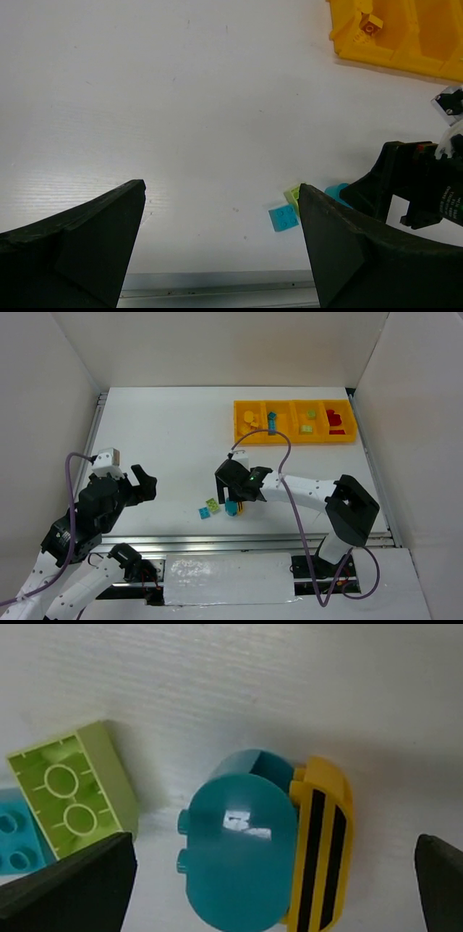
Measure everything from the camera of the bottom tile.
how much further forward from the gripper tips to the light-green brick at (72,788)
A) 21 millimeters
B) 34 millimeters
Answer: B
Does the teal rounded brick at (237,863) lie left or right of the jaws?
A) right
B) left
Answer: B
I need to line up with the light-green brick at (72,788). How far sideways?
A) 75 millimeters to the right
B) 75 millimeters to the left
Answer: B
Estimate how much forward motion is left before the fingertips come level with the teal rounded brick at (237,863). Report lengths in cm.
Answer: 0.9 centimeters
